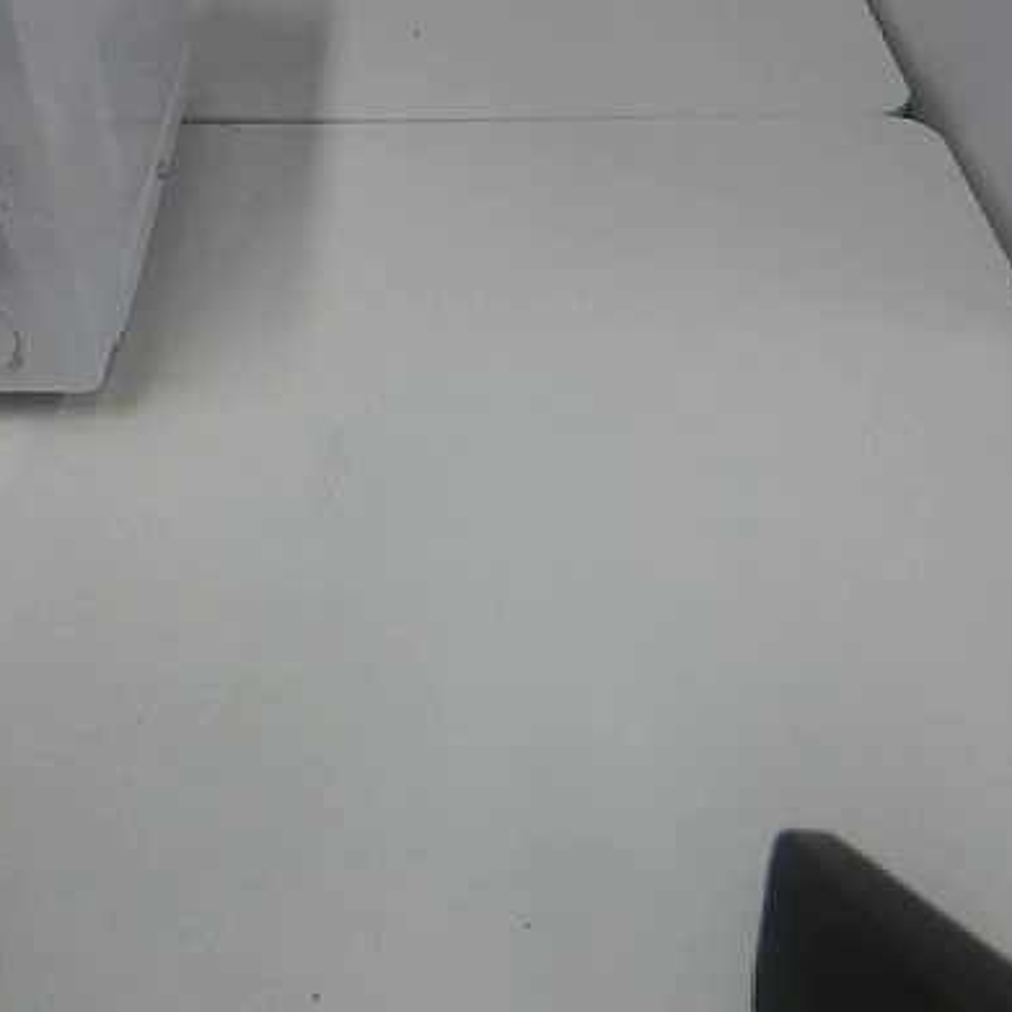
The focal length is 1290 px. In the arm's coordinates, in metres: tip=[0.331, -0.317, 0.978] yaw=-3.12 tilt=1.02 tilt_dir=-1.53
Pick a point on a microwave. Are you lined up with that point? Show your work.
Microwave: pixel (53, 156)
Where the gripper would land if it went straight down: below the image
Offset right in the image ≈ -0.115 m
Offset up in the image ≈ 0.347 m
Image right, in the arm's axes = (cos(yaw), sin(yaw)) = (cos(-3.12), sin(-3.12)) = (-1.000, -0.022)
Image up, in the arm's axes = (-sin(yaw), cos(yaw)) = (0.022, -1.000)
Move = offset right * image right + offset up * image up = -0.115 * (-1.000, -0.022) + 0.347 * (0.022, -1.000) = (0.123, -0.344) m
Goal = tip + move = (0.331, -0.317) + (0.123, -0.344) = (0.454, -0.661) m
Length of the move = sqrt(0.123^2 + (-0.344)^2) = 0.365 m
Lined up (within 0.02 m)? 0.365 >= 0.02, so no
